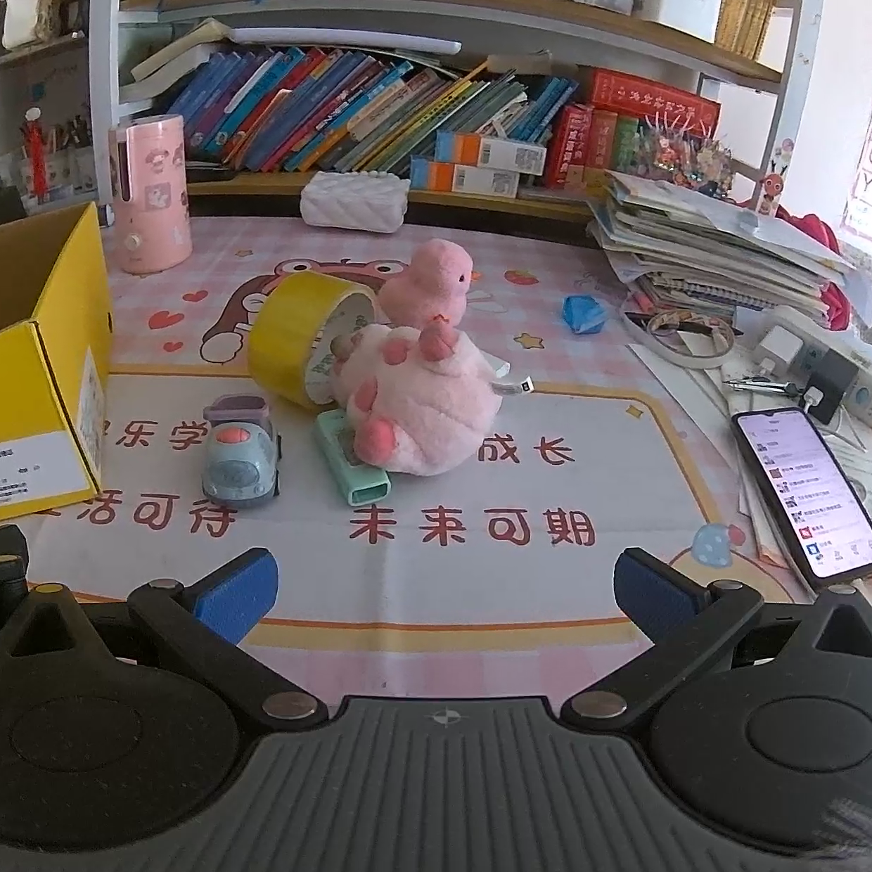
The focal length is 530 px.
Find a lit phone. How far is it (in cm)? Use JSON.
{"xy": [807, 496], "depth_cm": 29.5}
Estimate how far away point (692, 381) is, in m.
0.420
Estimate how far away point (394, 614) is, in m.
0.230
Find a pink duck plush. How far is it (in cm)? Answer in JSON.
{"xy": [431, 281], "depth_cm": 36.2}
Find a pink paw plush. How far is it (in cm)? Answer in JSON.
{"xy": [420, 404], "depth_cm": 26.1}
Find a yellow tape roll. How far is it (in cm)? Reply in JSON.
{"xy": [294, 341], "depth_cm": 28.3}
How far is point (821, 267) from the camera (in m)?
0.437
